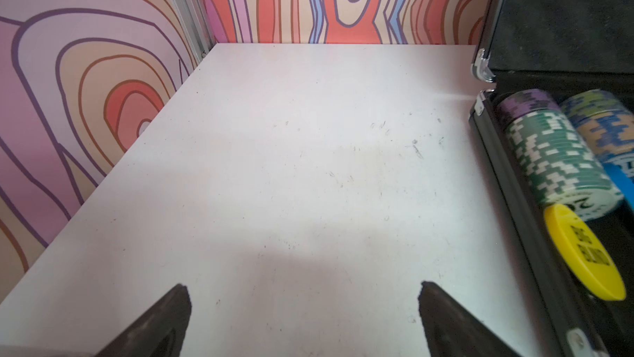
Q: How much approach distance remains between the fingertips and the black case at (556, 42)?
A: Around 0.169 m forward.
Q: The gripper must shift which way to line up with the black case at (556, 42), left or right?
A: For the black case at (556, 42), it's right.
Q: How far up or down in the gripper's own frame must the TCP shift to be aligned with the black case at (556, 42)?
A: Move the gripper 0.087 m up.
